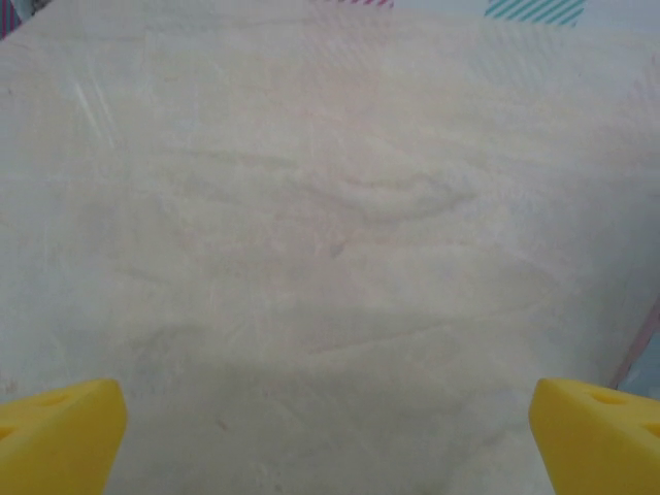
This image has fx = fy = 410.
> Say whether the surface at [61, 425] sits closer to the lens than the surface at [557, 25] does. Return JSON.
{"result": true}
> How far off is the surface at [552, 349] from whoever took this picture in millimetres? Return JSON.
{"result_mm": 164}
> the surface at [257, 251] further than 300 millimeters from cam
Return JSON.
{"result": false}
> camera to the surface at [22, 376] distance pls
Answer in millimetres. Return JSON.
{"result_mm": 145}
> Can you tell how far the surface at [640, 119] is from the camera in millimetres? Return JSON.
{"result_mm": 274}
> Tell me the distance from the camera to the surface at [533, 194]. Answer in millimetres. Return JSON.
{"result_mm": 221}
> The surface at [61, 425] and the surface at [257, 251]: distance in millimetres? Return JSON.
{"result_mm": 118}
